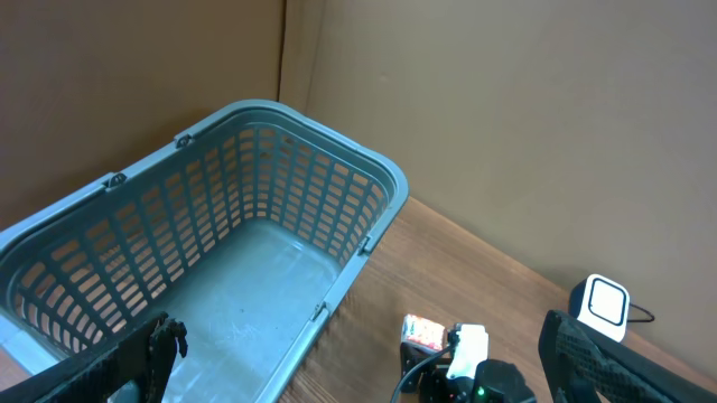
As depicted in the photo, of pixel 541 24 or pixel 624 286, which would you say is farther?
pixel 624 286

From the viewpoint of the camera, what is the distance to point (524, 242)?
2.749 ft

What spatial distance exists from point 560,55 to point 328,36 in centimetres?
48.0

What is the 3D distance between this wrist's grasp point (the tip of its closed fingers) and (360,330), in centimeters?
58.8

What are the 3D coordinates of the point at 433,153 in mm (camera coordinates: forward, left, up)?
(846, -172, 113)

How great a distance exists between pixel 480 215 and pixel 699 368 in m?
0.543

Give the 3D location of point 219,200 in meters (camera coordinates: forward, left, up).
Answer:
(0.605, 0.234, 0.003)

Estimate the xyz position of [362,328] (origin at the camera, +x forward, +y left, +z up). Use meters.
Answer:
(0.654, -0.006, -0.228)

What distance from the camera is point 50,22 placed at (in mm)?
404

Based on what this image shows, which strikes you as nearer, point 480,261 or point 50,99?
point 50,99

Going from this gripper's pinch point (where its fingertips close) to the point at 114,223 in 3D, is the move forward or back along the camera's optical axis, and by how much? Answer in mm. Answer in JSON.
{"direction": "forward", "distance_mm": 337}

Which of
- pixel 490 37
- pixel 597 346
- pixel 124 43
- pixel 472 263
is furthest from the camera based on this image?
pixel 472 263

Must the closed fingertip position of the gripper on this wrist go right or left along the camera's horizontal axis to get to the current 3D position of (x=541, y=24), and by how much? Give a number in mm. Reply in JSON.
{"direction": "right", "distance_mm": 302}

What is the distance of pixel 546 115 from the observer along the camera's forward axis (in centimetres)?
66.9

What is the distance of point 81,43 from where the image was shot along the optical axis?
0.441 m

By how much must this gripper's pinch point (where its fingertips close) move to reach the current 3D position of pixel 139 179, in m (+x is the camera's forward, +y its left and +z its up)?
(0.343, 0.266, 0.061)

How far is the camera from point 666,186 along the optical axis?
0.625m

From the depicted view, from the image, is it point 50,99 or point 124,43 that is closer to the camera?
point 50,99

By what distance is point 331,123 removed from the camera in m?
0.960

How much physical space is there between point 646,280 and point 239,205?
82.4cm

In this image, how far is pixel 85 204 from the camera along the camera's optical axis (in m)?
0.388

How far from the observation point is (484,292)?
0.770 metres

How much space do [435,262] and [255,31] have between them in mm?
590

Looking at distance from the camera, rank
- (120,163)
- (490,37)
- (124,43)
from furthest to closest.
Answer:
(490,37) → (120,163) → (124,43)

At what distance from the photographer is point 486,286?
0.783 meters

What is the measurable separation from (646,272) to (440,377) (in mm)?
521

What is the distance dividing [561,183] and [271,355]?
0.627 metres
